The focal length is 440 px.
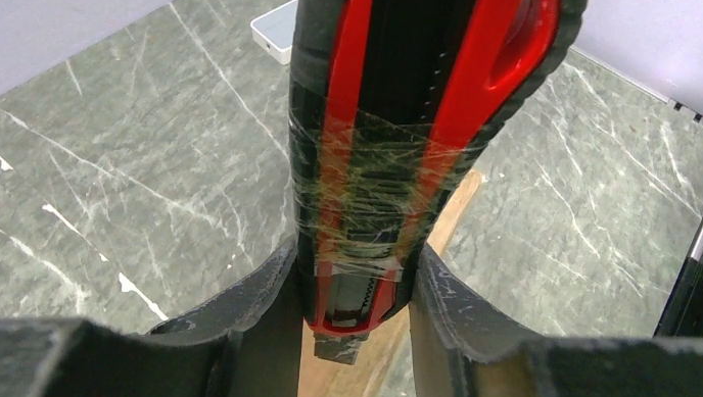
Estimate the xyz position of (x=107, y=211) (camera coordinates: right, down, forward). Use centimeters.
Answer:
(-24.1, 1.3, 45.3)

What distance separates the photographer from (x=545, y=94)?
563mm

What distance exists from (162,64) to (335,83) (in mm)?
556

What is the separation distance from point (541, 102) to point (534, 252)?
0.22 m

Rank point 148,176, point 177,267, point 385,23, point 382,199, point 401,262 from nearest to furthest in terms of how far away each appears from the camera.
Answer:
point 385,23 → point 382,199 → point 401,262 → point 177,267 → point 148,176

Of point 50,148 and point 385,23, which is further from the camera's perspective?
point 50,148

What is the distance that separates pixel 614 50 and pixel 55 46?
74.2 centimetres

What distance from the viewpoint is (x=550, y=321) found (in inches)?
16.30

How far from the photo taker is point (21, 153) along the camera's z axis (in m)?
0.48

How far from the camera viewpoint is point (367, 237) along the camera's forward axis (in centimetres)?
9.9

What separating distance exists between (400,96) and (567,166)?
50.5cm

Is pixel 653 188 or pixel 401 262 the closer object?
pixel 401 262

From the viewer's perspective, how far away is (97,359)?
0.04 metres

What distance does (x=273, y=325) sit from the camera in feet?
0.29

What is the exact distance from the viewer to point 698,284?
0.43 metres

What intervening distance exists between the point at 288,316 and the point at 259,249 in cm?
34.7

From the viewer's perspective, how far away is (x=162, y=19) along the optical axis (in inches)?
23.25

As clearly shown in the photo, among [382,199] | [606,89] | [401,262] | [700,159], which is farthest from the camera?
[606,89]

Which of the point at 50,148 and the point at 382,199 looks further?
the point at 50,148

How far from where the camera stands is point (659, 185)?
1.639 feet

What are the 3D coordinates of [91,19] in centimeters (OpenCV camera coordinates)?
(-31.4, -21.7, 54.9)

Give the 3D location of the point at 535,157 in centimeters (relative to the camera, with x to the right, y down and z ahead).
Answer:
(22.0, -4.9, 51.1)

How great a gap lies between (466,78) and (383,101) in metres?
0.01
